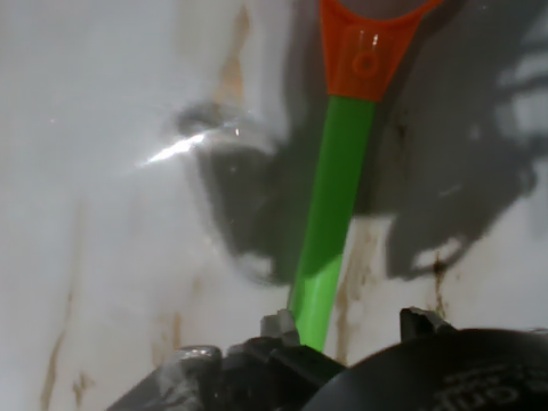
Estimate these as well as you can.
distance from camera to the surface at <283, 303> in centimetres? 26.2 cm
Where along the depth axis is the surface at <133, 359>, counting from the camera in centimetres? 26.5 cm
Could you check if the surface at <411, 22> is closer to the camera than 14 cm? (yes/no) no
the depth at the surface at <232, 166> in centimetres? 24.0 cm
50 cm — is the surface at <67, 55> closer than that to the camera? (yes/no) yes
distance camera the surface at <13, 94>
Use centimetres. 22.5 cm
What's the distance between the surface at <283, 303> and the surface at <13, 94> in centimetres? 15.9 cm
